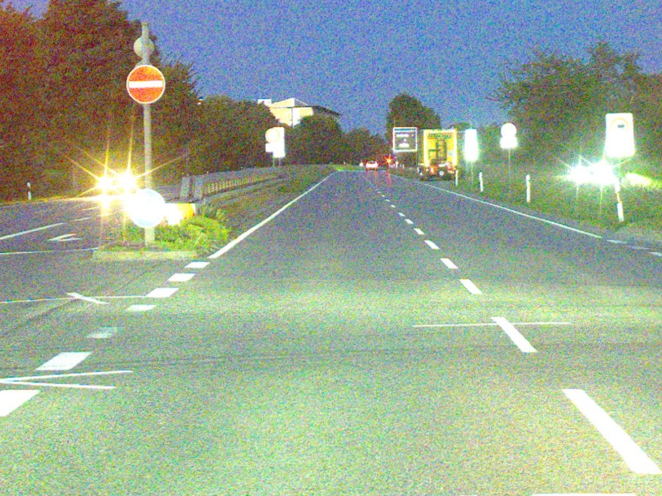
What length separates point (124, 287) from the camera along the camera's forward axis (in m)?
26.6

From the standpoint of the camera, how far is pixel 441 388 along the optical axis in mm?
15240

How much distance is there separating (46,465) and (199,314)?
11.1 metres

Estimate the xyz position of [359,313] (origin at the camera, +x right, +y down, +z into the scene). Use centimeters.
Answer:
(28, 65, 2234)

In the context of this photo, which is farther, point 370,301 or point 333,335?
point 370,301

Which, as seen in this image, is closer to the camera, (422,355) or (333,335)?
(422,355)

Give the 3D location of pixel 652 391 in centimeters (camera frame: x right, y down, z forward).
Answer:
(213, 95, 1488)

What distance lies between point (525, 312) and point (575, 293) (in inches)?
131

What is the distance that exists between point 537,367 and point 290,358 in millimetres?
2031

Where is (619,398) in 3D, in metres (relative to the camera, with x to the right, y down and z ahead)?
(1.86, 0.97, 14.53)

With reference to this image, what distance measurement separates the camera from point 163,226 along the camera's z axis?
3873 cm

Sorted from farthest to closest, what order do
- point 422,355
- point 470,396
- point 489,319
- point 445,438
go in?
1. point 489,319
2. point 422,355
3. point 470,396
4. point 445,438

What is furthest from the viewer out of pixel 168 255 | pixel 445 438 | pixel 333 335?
pixel 168 255

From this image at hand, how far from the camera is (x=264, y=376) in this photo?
16.0 metres

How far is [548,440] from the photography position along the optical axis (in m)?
12.2

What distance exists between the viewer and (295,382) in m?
15.5

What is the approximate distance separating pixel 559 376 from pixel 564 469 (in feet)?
16.0

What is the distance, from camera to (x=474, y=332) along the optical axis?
20.1 m

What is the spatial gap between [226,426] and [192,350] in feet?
16.6

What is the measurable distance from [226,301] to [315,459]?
12.9 meters

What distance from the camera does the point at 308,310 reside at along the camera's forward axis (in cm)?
2304

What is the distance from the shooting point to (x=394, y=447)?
39.4 ft

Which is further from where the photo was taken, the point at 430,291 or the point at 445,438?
the point at 430,291
